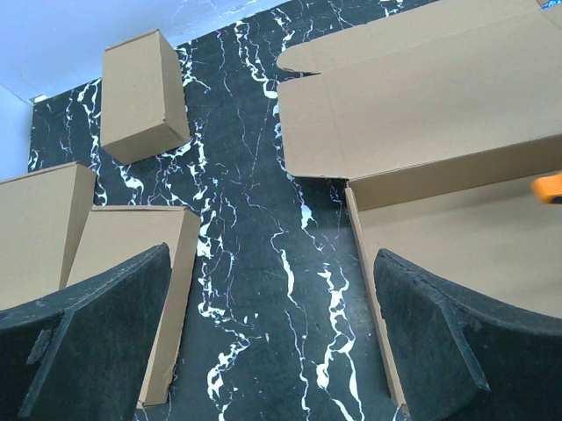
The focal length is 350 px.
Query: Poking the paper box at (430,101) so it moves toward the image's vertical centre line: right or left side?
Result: right
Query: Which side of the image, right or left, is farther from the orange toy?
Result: left
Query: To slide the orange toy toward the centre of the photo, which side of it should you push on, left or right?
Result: right
